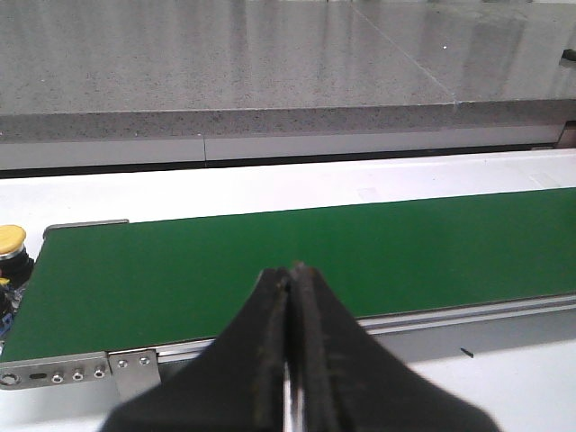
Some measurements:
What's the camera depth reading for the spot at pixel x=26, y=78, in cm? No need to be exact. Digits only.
65
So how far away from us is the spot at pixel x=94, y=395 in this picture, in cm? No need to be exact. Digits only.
37
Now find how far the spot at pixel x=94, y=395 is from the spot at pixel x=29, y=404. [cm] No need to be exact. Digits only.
5
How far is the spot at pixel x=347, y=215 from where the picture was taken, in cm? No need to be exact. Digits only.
47
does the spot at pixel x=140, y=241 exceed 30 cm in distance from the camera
yep
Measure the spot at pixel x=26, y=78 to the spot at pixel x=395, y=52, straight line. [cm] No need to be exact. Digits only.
61
